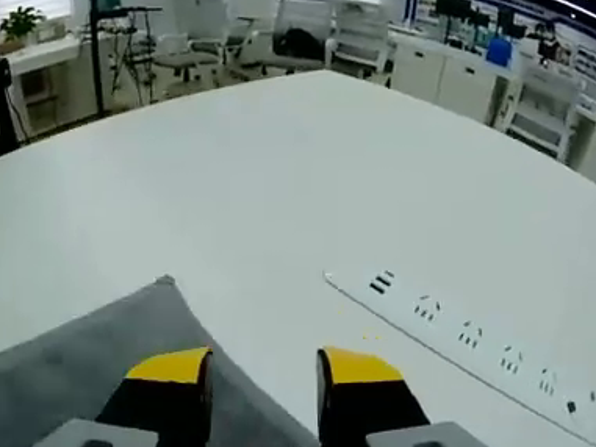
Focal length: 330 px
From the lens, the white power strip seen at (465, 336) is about 8.8 in away.
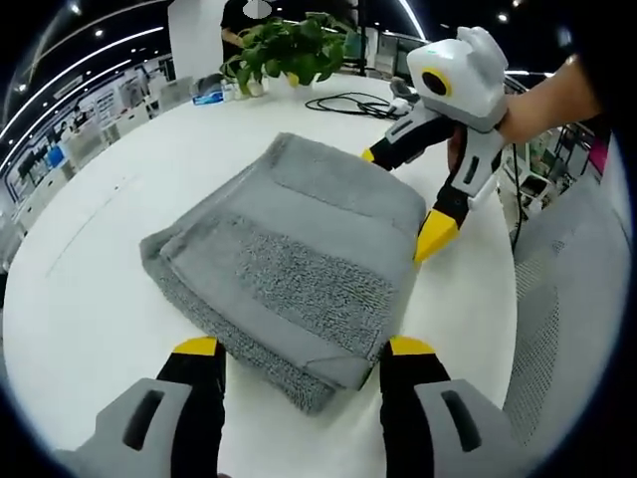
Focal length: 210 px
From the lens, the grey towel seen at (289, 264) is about 4.9 in away.
